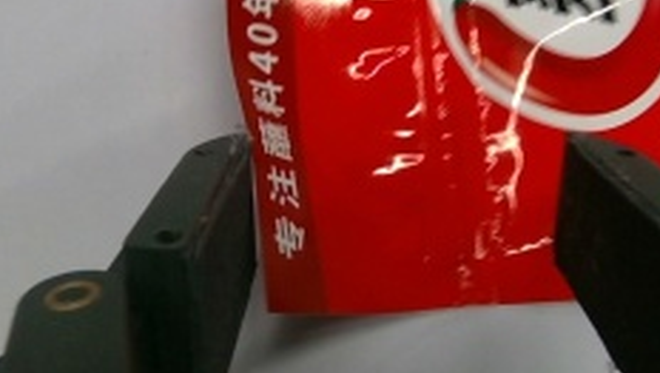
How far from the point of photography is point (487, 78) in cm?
12.9

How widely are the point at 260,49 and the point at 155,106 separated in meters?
0.03

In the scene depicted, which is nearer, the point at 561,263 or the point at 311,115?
the point at 561,263

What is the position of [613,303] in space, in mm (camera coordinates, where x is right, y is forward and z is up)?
(37, 82, -15)

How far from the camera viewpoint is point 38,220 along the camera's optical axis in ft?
0.40

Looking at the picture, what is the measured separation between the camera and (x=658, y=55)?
0.13 m

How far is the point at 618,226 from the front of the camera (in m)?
0.08

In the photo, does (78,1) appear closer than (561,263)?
No

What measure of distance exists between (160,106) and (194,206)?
0.06 metres

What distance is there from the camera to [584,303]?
89mm

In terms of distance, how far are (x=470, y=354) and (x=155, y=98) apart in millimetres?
81

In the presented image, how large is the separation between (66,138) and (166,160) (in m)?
0.02

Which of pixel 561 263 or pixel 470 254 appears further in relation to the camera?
pixel 470 254

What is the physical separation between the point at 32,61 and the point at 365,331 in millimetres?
88

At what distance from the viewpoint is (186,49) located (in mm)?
131

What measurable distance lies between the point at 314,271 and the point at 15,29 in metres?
0.08

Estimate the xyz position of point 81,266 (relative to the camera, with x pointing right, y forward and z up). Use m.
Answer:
(-0.048, 0.120, -0.015)

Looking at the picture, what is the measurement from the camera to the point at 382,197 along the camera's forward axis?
0.397 feet

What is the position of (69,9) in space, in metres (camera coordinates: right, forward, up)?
(-0.056, 0.132, 0.038)

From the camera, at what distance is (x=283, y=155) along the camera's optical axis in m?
0.12

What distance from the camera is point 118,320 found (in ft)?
0.21
